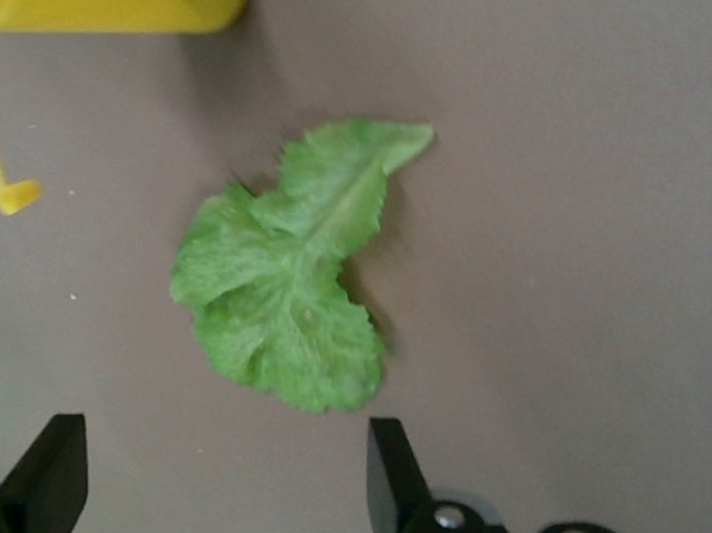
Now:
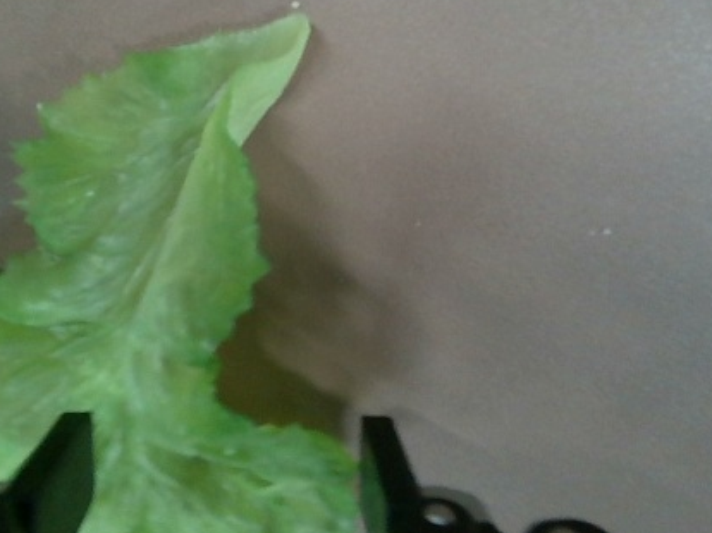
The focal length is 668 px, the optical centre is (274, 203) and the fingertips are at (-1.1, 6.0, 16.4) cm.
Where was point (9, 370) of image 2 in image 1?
[245, 241]
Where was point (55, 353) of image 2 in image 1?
[268, 242]
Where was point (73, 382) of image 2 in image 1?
[271, 258]
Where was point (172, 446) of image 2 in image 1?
[304, 302]
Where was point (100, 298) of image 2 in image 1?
[298, 223]
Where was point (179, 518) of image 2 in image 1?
[292, 346]
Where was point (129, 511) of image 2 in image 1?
[269, 333]
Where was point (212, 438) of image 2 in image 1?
[324, 305]
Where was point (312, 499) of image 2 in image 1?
[359, 365]
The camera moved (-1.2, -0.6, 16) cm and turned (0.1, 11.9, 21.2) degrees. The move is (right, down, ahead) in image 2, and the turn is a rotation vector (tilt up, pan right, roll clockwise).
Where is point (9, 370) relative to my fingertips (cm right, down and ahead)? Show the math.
Match in image 1: (245, 241)
Lens distortion: small
Without the rotation = (245, 241) rotated by (-0.1, -11.9, -21.2) degrees = (123, 277)
Parallax in x = 123 - 9 = 114 px
Pixels from centre = 123 - 274 = -151 px
Depth = (focal length * move right - pixels from centre * move ahead) / parallax = (668 * (-1.2) - (-151) * 16) / 114 = (-801.6 - (-2416)) / 114 = 1614.4 / 114 = 14.2 cm
Right of the camera = (x - centre x) * depth / focal length = (9 - 274) * 14.2 / 668 = -5.6 cm
Down from the camera = (y - centre y) * depth / focal length = (370 - 203) * 14.2 / 668 = 3.6 cm
Offset = (right, down, depth) - fingertips = (-5.6, 3.6, 14.2) - (-1.1, 6.0, 16.4) = (-4.5, -2.4, -2.2) cm
Between the fingers? no
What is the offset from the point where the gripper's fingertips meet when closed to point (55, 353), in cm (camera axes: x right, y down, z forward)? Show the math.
Match in image 1: (268, 242)
Lens distortion: small
Without the rotation = (268, 242) rotated by (-0.1, -11.9, -21.2) degrees = (145, 269)
Parallax in x = 145 - 55 = 90 px
Pixels from centre = 145 - 274 = -129 px
Depth = (focal length * move right - pixels from centre * move ahead) / parallax = (668 * (-1.2) - (-129) * 16) / 90 = (-801.6 - (-2064)) / 90 = 1262.4 / 90 = 14.0 cm
Right of the camera = (x - centre x) * depth / focal length = (55 - 274) * 14.0 / 668 = -4.6 cm
Down from the camera = (y - centre y) * depth / focal length = (353 - 203) * 14.0 / 668 = 3.1 cm
Offset = (right, down, depth) - fingertips = (-4.6, 3.1, 14.0) - (-1.1, 6.0, 16.4) = (-3.5, -2.9, -2.4) cm
Between the fingers? no
